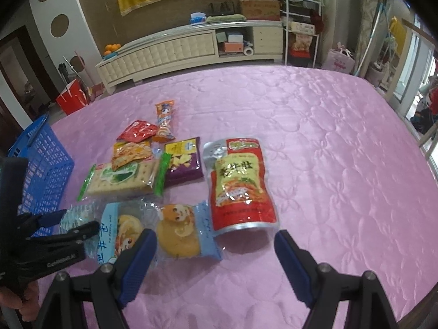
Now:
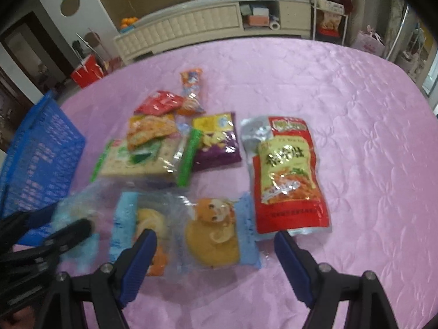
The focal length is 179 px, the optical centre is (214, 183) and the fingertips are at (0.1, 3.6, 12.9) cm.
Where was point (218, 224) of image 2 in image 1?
[180, 222]
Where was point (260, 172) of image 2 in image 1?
[215, 183]
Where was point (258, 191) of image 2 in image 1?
[213, 197]
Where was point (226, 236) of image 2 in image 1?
[188, 231]
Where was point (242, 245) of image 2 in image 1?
[201, 239]
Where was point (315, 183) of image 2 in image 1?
[262, 189]
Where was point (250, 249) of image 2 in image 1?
[209, 242]
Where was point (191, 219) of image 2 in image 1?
[159, 219]
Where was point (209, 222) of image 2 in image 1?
[173, 221]
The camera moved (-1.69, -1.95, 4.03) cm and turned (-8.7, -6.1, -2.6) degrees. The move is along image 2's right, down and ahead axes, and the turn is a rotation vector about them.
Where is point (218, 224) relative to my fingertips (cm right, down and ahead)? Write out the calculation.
Same point in image 1: (180, 222)
Lens distortion: small
Corrected for the turn = (180, 222) rotated by (8.7, 6.1, 2.6) degrees = (199, 193)
Shift in y = 193 − 224 = -31 px
Pixels from centre = 193 − 183 = 10 px
Depth = (focal length × move down − pixels from centre × move ahead) / shift = (179 × (-1.95) − 10 × 4.03) / (-31) = (-349.05 − 40.3) / (-31) = -389.35 / (-31) = 12.6 cm
Right of the camera = (x − centre x) × depth / focal length = (218 − 214) × 12.6 / 179 = 0.3 cm
Down from the camera = (y − centre y) × depth / focal length = (224 − 183) × 12.6 / 179 = 2.9 cm
Offset = (right, down, depth) − fingertips = (0.3, 2.9, 12.6) − (0.1, 3.6, 12.9) = (0.2, -0.7, -0.3) cm
Between the fingers? yes
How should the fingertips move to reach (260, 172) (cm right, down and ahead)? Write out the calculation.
Same point in image 1: (215, 183)
Lens distortion: small
Corrected for the turn = (215, 183) rotated by (8.7, 6.1, 2.6) degrees = (235, 156)
Shift in x = 235 − 260 = -25 px
Pixels from centre = 235 − 214 = 21 px
Depth = (focal length × move right − pixels from centre × move ahead) / shift = (179 × (-1.69) − 21 × 4.03) / (-25) = (-302.51 − 84.63) / (-25) = -387.14 / (-25) = 15.5 cm
Right of the camera = (x − centre x) × depth / focal length = (260 − 214) × 15.5 / 179 = 4.0 cm
Down from the camera = (y − centre y) × depth / focal length = (172 − 183) × 15.5 / 179 = -1.0 cm
Offset = (right, down, depth) − fingertips = (4.0, -1.0, 15.5) − (0.1, 3.6, 12.9) = (3.9, -4.6, 2.6) cm
Between the fingers? no
